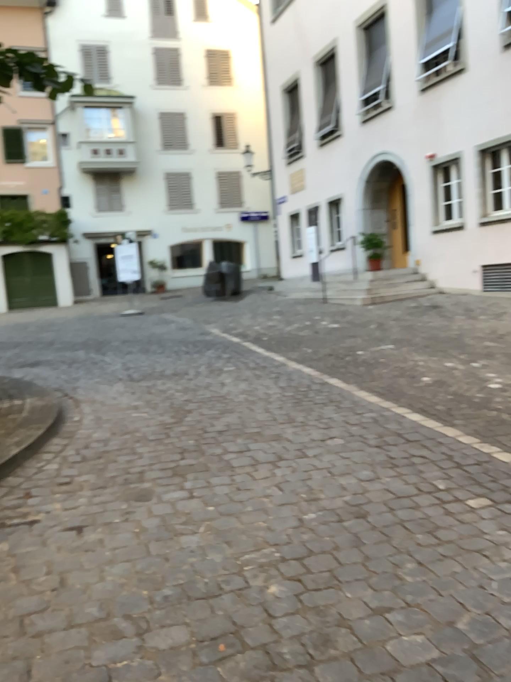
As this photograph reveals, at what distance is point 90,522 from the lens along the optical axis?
9.44ft

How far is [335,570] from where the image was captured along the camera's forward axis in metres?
2.42

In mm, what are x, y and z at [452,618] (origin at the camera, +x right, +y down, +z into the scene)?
(728, 1044, 2104)

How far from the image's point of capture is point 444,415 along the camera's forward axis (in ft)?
15.5

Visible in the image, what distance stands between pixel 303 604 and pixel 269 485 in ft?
3.79

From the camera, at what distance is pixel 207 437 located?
4.25m

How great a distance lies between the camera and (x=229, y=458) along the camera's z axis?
12.4 ft

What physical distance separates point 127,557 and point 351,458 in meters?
1.73

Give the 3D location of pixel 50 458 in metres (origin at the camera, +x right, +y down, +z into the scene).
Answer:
(-1.34, 0.82, 3.78)

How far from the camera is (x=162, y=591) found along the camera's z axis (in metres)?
2.28

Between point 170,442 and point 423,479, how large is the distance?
1766 mm

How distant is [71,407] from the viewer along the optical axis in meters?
4.95

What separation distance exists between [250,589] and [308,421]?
94.7 inches

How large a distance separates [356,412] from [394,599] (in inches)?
106

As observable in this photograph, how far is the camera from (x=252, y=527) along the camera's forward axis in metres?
2.81

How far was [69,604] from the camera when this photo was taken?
2.20 m

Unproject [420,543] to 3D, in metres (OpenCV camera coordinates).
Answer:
(0.77, 0.97, 2.65)
